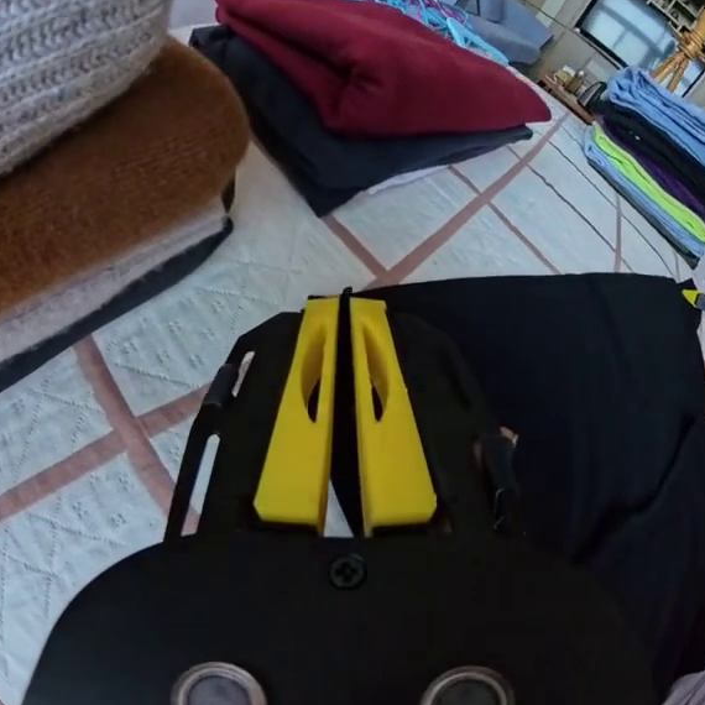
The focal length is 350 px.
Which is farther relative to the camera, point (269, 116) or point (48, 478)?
point (269, 116)

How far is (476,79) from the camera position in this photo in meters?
0.265

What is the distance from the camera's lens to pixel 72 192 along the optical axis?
0.324 ft

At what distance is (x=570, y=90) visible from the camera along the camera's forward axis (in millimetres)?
1892

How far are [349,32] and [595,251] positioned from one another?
1.517ft

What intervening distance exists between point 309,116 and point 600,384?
391 mm

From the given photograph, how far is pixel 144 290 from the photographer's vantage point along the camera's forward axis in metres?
0.190

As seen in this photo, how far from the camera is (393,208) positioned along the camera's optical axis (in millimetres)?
318

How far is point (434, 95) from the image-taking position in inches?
9.49

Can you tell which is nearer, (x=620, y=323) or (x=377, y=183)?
(x=377, y=183)

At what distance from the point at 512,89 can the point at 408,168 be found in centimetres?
19.5

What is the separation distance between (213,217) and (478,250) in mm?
263

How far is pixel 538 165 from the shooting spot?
20.05 inches

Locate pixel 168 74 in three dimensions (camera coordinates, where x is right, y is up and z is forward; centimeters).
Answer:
(-8.6, 12.8, 11.3)

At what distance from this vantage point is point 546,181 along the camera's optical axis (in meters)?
0.491

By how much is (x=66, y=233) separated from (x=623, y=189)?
102.5 centimetres

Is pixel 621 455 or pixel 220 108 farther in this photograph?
pixel 621 455

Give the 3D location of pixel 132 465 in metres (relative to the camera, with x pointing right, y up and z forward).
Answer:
(-0.120, -0.066, 0.165)

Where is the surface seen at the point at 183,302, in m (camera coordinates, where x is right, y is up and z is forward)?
(-0.112, 0.031, 0.211)

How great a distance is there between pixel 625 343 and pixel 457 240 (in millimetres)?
270

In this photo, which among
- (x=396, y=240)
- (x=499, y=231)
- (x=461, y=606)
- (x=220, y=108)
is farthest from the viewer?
(x=499, y=231)

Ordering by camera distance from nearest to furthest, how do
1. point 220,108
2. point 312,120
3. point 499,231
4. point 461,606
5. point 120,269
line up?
point 461,606 < point 220,108 < point 120,269 < point 312,120 < point 499,231

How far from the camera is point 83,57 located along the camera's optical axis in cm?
5.6
